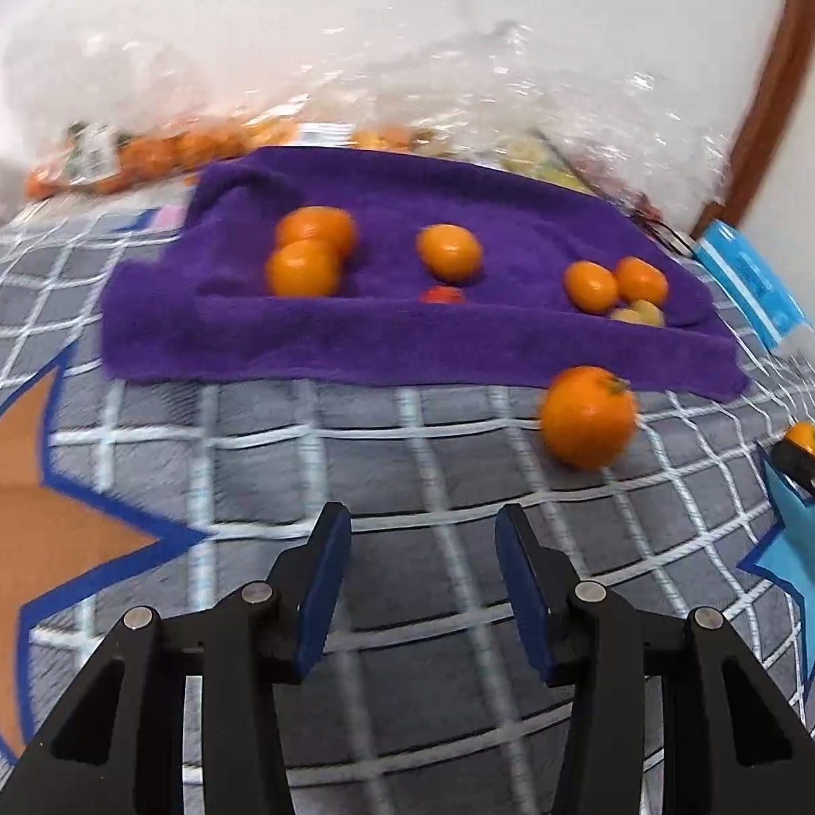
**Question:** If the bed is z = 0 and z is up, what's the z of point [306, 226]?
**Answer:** 34 mm.

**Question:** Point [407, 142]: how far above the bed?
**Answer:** 44 mm.

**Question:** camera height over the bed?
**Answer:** 123 mm.

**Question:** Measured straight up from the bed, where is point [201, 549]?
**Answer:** 0 mm.

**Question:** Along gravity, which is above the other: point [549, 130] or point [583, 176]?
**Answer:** Point [549, 130].

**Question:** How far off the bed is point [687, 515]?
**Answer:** 0 mm.

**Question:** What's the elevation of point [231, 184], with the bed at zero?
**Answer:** 43 mm.

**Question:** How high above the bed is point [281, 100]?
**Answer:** 73 mm.

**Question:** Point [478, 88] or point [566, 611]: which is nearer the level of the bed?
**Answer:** Point [566, 611].

